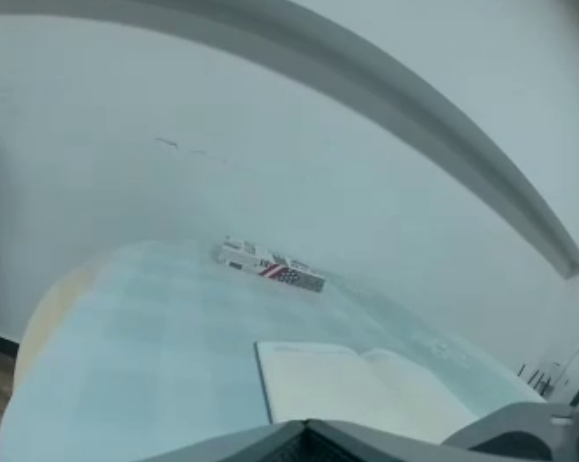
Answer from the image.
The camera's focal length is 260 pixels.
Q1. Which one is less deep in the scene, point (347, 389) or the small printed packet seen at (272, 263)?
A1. Point (347, 389) is nearer the lens.

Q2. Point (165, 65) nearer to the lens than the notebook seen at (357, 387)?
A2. No.

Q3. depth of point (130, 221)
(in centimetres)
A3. Estimated at 82.2 cm.

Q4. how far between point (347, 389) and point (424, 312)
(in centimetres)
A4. They're about 110.2 cm apart.

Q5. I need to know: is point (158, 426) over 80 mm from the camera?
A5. Yes.

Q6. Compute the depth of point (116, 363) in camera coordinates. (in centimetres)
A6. 17.0 cm, roughly.

